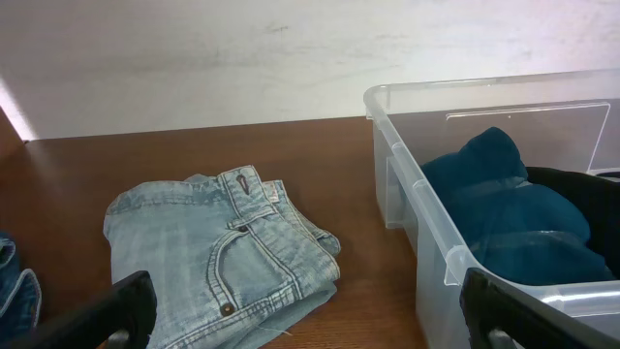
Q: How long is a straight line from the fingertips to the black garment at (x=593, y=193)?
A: The gap is 32.5 centimeters.
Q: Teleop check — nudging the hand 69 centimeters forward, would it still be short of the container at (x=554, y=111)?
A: No
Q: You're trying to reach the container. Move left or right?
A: Easy: right.
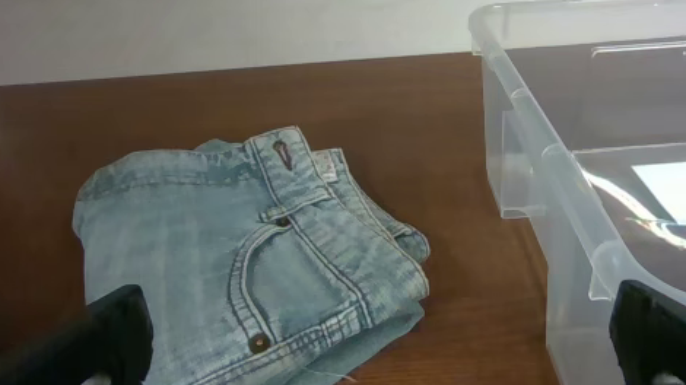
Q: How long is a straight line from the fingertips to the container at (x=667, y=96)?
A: The gap is 37.2 centimeters.
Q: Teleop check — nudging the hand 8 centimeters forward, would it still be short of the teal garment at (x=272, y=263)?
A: Yes
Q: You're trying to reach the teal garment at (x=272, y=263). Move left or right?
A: Easy: left.
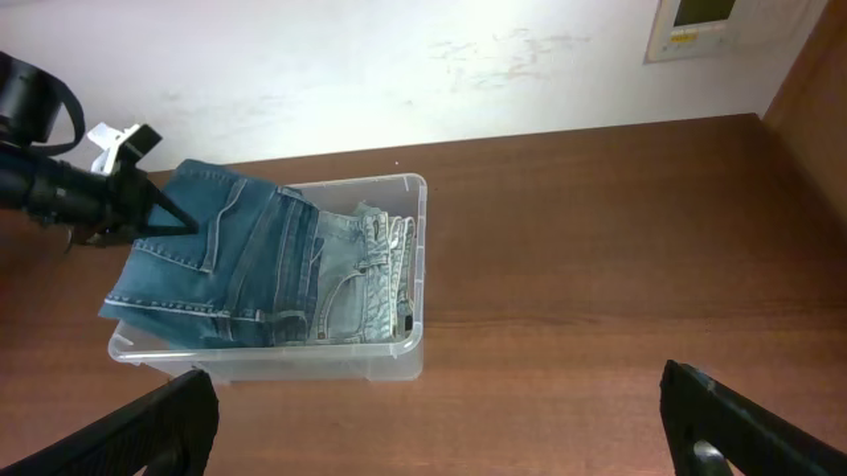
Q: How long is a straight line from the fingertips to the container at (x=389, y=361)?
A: The gap is 42.7 centimeters.
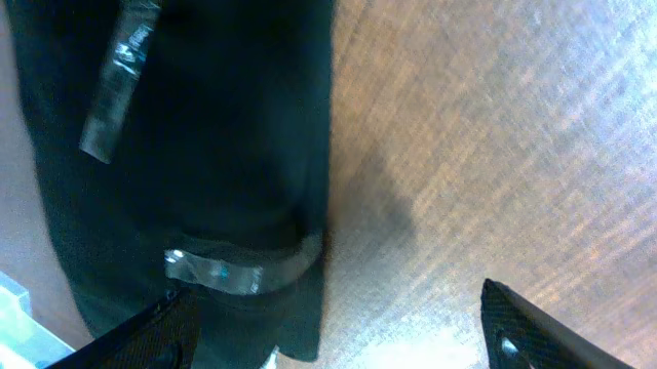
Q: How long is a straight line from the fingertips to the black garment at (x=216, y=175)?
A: The gap is 6.8 centimeters.
